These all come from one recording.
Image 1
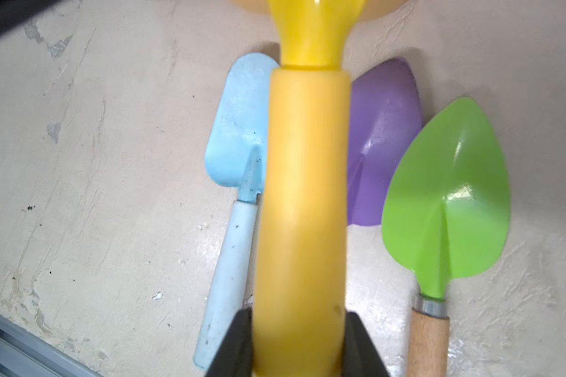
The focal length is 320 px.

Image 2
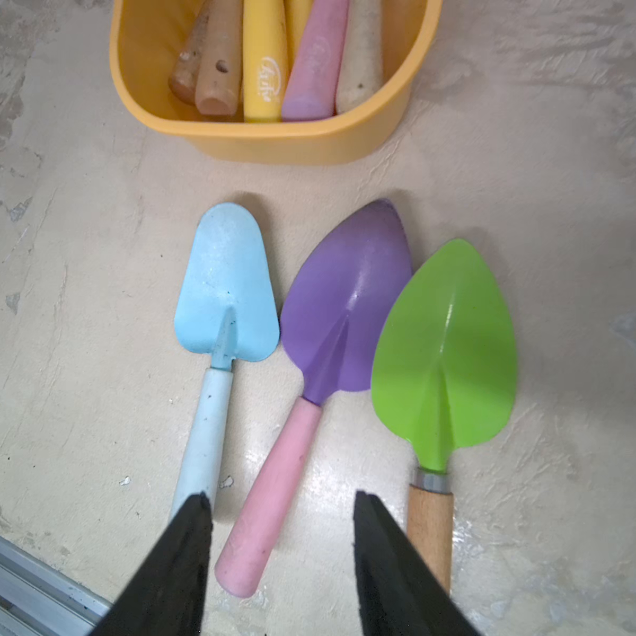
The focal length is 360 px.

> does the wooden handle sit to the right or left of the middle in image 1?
Right.
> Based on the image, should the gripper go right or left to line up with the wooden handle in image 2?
Left.
